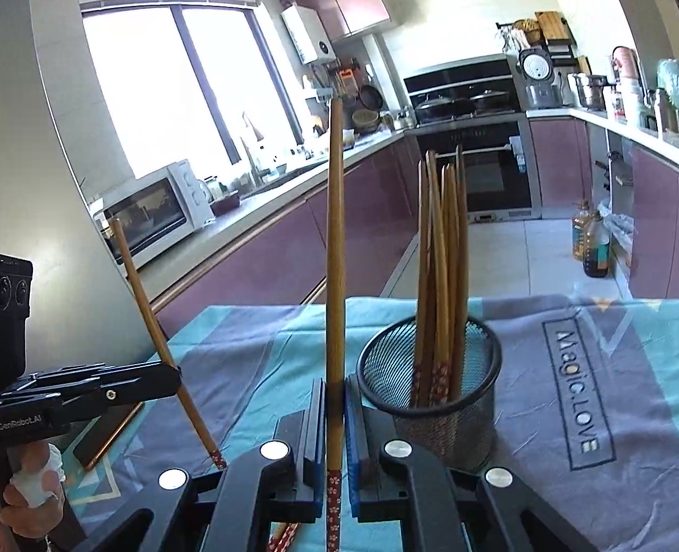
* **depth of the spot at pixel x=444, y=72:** 210.4 centimeters
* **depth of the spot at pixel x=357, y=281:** 146.7 centimeters
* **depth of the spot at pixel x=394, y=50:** 226.4 centimeters
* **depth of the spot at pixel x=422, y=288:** 21.1 centimeters
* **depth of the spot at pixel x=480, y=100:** 191.9 centimeters
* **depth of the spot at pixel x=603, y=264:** 125.5 centimeters
